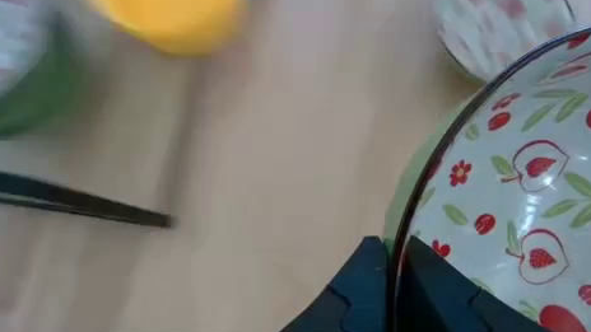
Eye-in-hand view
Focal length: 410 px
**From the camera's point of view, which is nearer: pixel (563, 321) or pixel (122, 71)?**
Comparing how far pixel (563, 321) and pixel (122, 71) are from the camera, the nearer is pixel (563, 321).

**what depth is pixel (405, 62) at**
The depth of pixel (405, 62) is 0.399 metres.

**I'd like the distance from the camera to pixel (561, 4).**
Pixel (561, 4) sits 0.347 metres from the camera.

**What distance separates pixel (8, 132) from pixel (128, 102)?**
Pixel (8, 132) and pixel (128, 102) are 0.088 metres apart.

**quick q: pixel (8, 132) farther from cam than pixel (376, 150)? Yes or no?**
no

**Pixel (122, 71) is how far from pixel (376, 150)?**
The segment joining pixel (376, 150) and pixel (122, 71) has a length of 0.233 metres.

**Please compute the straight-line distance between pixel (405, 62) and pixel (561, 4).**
The actual distance between pixel (405, 62) and pixel (561, 4) is close to 0.144 metres.

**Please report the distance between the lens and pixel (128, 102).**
Seen from the camera, pixel (128, 102) lies at a depth of 0.369 metres.

